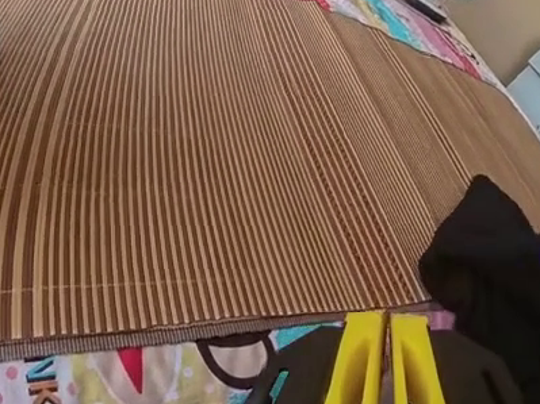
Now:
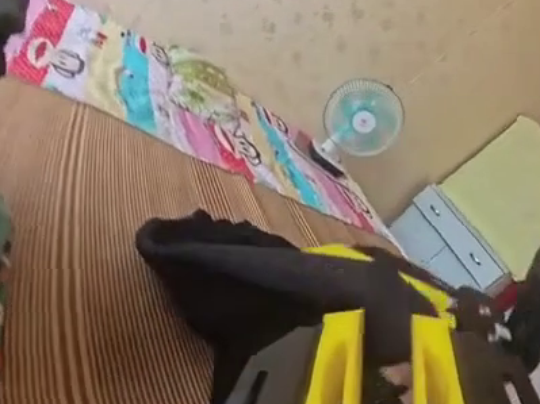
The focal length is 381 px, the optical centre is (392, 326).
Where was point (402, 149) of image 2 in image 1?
[514, 1]
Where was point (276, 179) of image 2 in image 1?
[359, 11]
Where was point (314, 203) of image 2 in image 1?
[406, 38]
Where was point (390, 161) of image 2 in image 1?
[500, 12]
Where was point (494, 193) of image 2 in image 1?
out of view
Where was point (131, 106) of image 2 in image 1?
out of view
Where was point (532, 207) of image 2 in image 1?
out of view
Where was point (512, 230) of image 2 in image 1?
out of view
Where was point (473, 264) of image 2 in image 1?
out of view
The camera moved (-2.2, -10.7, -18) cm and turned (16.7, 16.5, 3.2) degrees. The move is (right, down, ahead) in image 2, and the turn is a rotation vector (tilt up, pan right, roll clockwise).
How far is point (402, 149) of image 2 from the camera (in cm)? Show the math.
Same point in image 1: (514, 1)
Lens distortion: too large to triangulate
Depth ≈ 227.7 cm
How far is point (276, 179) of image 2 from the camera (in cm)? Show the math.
Same point in image 1: (359, 11)
Lens distortion: too large to triangulate
Depth ≈ 117.2 cm
